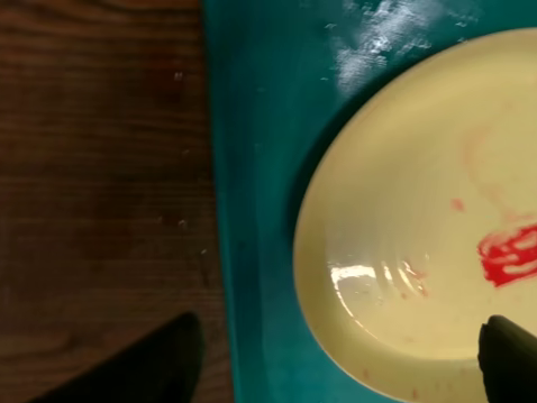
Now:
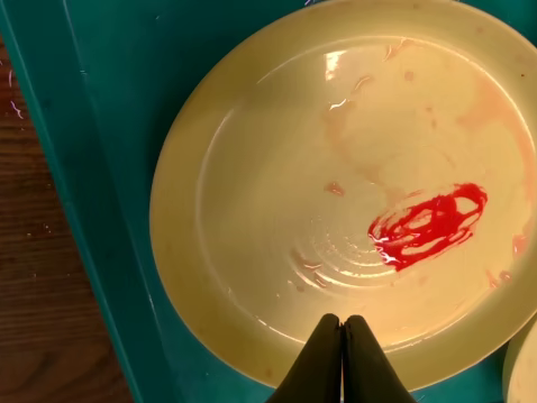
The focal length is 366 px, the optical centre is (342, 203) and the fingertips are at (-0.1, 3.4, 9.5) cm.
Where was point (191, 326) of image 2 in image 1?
[310, 322]
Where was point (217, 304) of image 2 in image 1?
[328, 303]
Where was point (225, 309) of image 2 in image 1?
[333, 308]
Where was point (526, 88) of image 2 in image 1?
out of view
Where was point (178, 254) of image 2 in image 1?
[309, 252]
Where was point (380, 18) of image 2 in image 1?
out of view
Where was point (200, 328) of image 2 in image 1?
[315, 324]
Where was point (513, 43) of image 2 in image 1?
out of view
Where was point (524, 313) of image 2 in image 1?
out of view
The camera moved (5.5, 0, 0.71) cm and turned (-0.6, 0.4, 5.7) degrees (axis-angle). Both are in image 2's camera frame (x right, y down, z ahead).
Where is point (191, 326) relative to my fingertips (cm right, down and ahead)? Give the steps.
Same point in image 1: (310, 322)
Lens distortion: small
Corrected for the turn = (310, 322) rotated by (0.6, -0.4, -5.7) degrees = (319, 321)
Parallax in x = 319 - 191 = 128 px
Pixels from centre = 319 - 342 = -23 px
Depth = (focal length × move right - pixels from centre × move ahead) / parallax = (366 × 5.5 - (-23) × 0.71) / 128 = (2013 - (-16.33)) / 128 = 2029.33 / 128 = 15.9 cm
Right of the camera = (x - centre x) × depth / focal length = (191 - 342) × 15.9 / 366 = -6.6 cm
Down from the camera = (y - centre y) × depth / focal length = (326 - 203) × 15.9 / 366 = 5.3 cm
From the fingertips = (right, down, depth) - fingertips = (-6.6, 5.3, 15.9) - (-0.1, 3.4, 9.5) = (-6.5, 1.9, 6.4) cm
Between the fingers? no
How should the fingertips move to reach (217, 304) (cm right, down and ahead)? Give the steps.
Same point in image 1: (328, 303)
Lens distortion: small
Corrected for the turn = (328, 303) rotated by (0.6, -0.4, -5.7) degrees = (335, 300)
Parallax in x = 335 - 217 = 118 px
Pixels from centre = 335 - 342 = -7 px
Depth = (focal length × move right - pixels from centre × move ahead) / parallax = (366 × 5.5 - (-7) × 0.71) / 118 = (2013 - (-4.97)) / 118 = 2017.97 / 118 = 17.1 cm
Right of the camera = (x - centre x) × depth / focal length = (217 - 342) × 17.1 / 366 = -5.8 cm
Down from the camera = (y - centre y) × depth / focal length = (304 - 203) × 17.1 / 366 = 4.7 cm
From the fingertips = (right, down, depth) - fingertips = (-5.8, 4.7, 17.1) - (-0.1, 3.4, 9.5) = (-5.7, 1.3, 7.6) cm
Between the fingers? no
